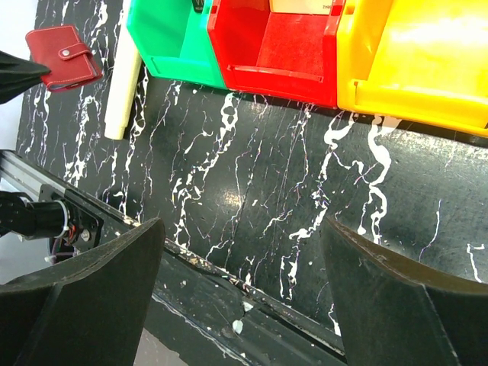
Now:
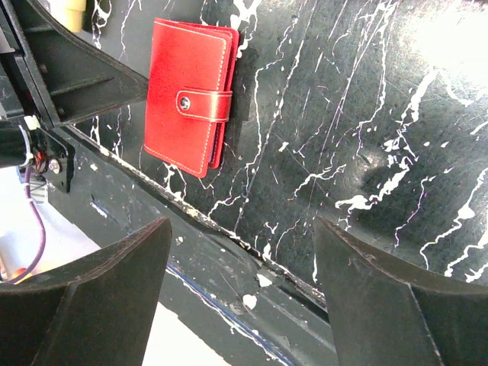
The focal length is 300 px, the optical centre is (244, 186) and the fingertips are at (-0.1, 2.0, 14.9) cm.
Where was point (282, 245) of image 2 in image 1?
[258, 273]
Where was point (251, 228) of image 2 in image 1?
[236, 263]
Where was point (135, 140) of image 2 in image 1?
[153, 208]
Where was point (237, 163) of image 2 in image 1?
[226, 217]
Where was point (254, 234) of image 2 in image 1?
[238, 267]
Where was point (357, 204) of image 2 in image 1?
[302, 234]
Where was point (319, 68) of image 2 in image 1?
[271, 154]
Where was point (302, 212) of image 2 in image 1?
[269, 245]
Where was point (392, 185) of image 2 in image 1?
[320, 219]
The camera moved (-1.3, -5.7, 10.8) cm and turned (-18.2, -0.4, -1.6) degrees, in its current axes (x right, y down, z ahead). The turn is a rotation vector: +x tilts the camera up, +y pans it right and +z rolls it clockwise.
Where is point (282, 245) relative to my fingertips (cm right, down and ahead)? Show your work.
Same point in image 1: (258, 273)
Lens distortion: small
With the camera's turn undone = (258, 273) rotated by (18.2, 0.4, 1.6) degrees = (258, 176)
Parallax in y = 176 - 245 = -69 px
Pixels from centre = 176 - 186 = -10 px
Depth = (focal length * move down - pixels from centre * move ahead) / parallax = (300 * (-5.7) - (-10) * 10.8) / (-69) = (-1710 - (-108)) / (-69) = -1602 / (-69) = 23.2 cm
Right of the camera = (x - centre x) * depth / focal length = (282 - 244) * 23.2 / 300 = 2.9 cm
Down from the camera = (y - centre y) * depth / focal length = (245 - 186) * 23.2 / 300 = 4.6 cm
From the fingertips = (right, down, depth) - fingertips = (2.9, 4.6, 23.2) - (-0.1, 2.0, 14.9) = (3.0, 2.6, 8.3) cm
Between the fingers? no
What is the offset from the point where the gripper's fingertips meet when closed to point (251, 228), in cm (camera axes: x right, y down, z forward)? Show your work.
Same point in image 1: (236, 263)
Lens distortion: small
With the camera's turn undone = (236, 263) rotated by (18.2, 0.4, 1.6) degrees = (238, 166)
Parallax in y = 166 - 228 = -62 px
Pixels from centre = 166 - 186 = -20 px
Depth = (focal length * move down - pixels from centre * move ahead) / parallax = (300 * (-5.7) - (-20) * 10.8) / (-62) = (-1710 - (-216)) / (-62) = -1494 / (-62) = 24.1 cm
Right of the camera = (x - centre x) * depth / focal length = (251 - 244) * 24.1 / 300 = 0.6 cm
Down from the camera = (y - centre y) * depth / focal length = (228 - 186) * 24.1 / 300 = 3.4 cm
From the fingertips = (right, down, depth) - fingertips = (0.6, 3.4, 24.1) - (-0.1, 2.0, 14.9) = (0.7, 1.4, 9.2) cm
Between the fingers? no
